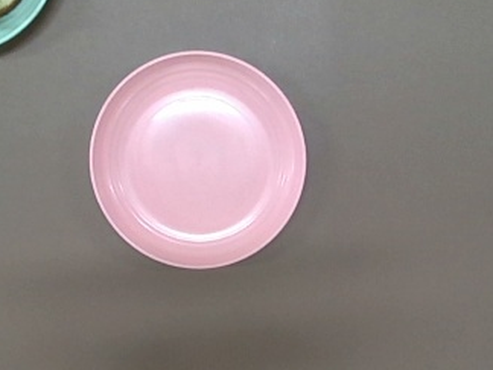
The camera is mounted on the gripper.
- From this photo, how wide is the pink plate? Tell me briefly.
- I'd estimate 196 mm.
